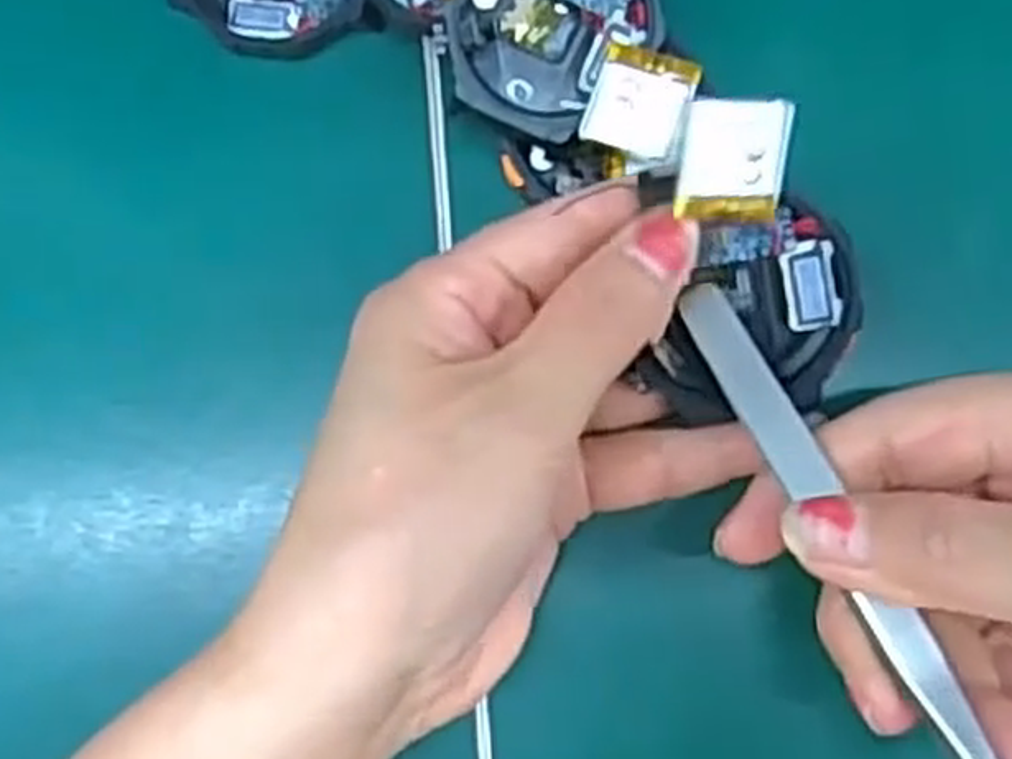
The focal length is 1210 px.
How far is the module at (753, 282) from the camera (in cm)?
23.9
